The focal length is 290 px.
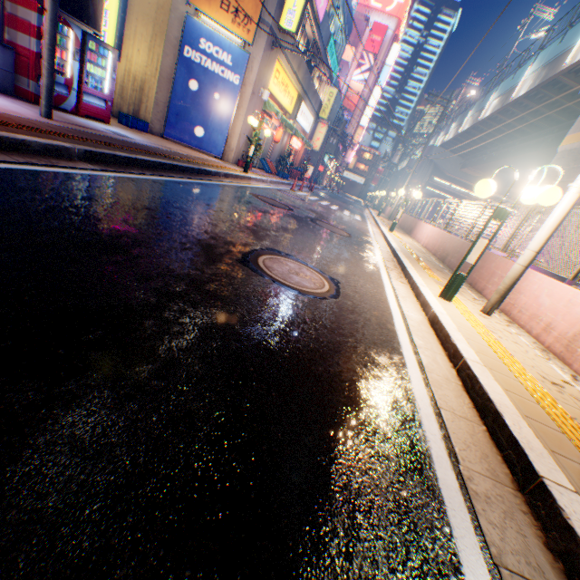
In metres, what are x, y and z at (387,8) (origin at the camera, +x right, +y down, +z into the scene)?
(16.42, -47.42, 48.88)

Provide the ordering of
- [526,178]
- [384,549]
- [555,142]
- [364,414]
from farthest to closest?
[526,178] → [555,142] → [364,414] → [384,549]

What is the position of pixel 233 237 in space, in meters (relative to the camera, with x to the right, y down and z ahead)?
(-0.86, -0.79, 4.39)

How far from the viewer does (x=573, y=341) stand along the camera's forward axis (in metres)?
4.16

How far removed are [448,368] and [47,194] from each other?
4760 millimetres

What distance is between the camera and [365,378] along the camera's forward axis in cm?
236

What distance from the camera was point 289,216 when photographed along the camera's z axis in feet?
27.2

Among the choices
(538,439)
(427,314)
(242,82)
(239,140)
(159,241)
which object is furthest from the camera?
(239,140)

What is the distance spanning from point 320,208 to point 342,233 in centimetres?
496

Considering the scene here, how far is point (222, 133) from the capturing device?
1334 cm

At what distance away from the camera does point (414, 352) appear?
3186 millimetres

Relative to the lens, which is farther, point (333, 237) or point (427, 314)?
point (333, 237)

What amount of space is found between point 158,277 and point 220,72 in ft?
43.5

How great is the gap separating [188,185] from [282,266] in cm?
403

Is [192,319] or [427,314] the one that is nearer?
[192,319]

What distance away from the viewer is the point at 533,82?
52.0 ft

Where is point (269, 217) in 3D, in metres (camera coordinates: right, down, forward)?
(-0.49, -1.72, 6.91)

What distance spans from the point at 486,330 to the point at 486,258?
4.07 m

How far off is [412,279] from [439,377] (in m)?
3.34

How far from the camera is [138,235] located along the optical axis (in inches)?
124

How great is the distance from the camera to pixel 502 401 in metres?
2.44

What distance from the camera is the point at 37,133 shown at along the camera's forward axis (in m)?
4.64

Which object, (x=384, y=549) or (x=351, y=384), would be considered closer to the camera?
(x=384, y=549)
